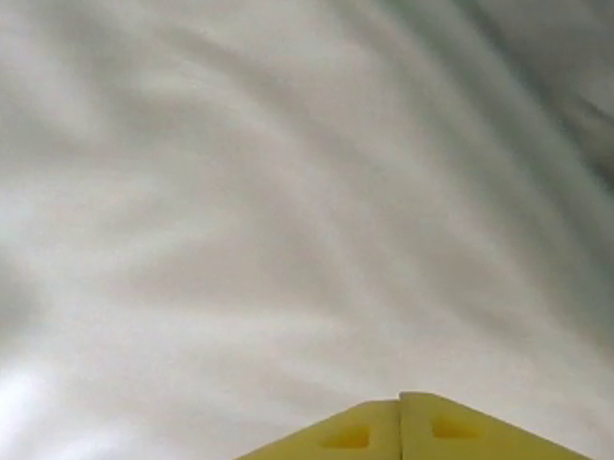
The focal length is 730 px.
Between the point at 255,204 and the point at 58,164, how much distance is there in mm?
43

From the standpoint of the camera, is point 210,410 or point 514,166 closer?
point 514,166

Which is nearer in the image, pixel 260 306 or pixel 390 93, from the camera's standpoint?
pixel 390 93

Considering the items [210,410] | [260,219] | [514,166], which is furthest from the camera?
[210,410]

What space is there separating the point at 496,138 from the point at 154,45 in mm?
59

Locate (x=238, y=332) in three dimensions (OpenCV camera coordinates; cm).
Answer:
(-1.2, 1.9, 14.0)

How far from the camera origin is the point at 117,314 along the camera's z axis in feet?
0.499

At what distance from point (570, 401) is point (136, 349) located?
8.6 cm

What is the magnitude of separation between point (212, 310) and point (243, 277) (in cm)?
1.1

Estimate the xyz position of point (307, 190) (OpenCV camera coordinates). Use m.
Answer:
(0.000, -0.007, 0.121)

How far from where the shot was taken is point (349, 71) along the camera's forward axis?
109 mm

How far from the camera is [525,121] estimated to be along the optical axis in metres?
0.099

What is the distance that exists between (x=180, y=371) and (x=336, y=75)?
0.072 meters

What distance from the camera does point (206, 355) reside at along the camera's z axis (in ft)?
0.479

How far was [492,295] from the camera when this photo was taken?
11.3cm

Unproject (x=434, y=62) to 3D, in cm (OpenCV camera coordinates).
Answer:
(1.9, -2.4, 10.2)

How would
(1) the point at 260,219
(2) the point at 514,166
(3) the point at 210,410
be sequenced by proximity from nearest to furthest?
1. (2) the point at 514,166
2. (1) the point at 260,219
3. (3) the point at 210,410

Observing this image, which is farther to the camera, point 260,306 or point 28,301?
point 28,301

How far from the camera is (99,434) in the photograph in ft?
0.561

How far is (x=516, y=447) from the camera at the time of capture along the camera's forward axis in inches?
3.01

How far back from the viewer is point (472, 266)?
113mm

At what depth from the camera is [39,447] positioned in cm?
18.3

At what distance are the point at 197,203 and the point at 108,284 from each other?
0.101ft
